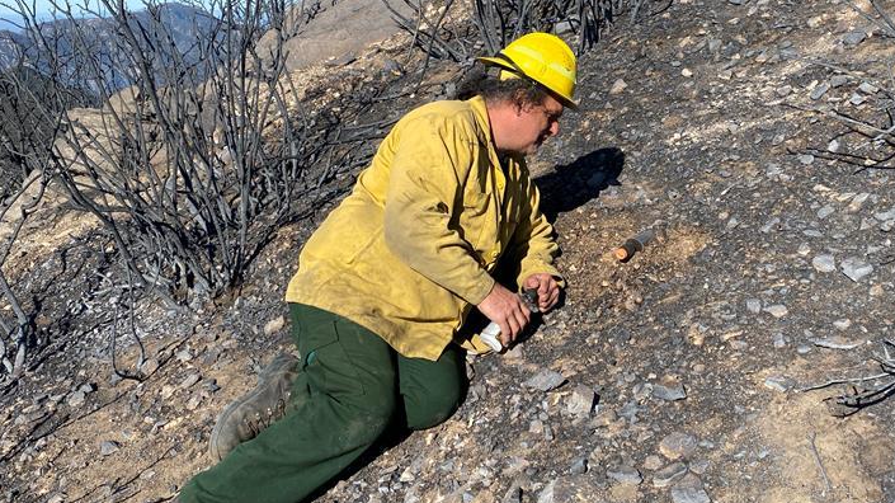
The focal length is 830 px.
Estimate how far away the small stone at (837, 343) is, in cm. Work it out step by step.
Opposite edges: (811, 341), (862, 344)
True size ≈ 14.3 cm
Apparent size = sqrt((862 - 811)^2 + (344 - 341)^2) = 51 px
Depth = focal length * true size / apparent size = 830 * 14.3 / 51 = 232.7 cm
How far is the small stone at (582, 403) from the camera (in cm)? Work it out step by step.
Opposite edges: (587, 386), (574, 417)
True size ≈ 9.8 cm
Apparent size = sqrt((587 - 574)^2 + (417 - 386)^2) = 34 px
Depth = focal length * true size / apparent size = 830 * 9.8 / 34 = 239.2 cm
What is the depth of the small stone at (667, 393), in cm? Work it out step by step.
Opposite edges: (651, 392), (686, 393)
True size ≈ 9.9 cm
Apparent size = sqrt((686 - 651)^2 + (393 - 392)^2) = 35 px
Depth = focal length * true size / apparent size = 830 * 9.9 / 35 = 234.8 cm
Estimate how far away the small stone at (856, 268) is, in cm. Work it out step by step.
Opposite edges: (840, 269), (873, 269)
True size ≈ 10.1 cm
Apparent size = 873 - 840 = 33 px
Depth = focal length * true size / apparent size = 830 * 10.1 / 33 = 254.0 cm
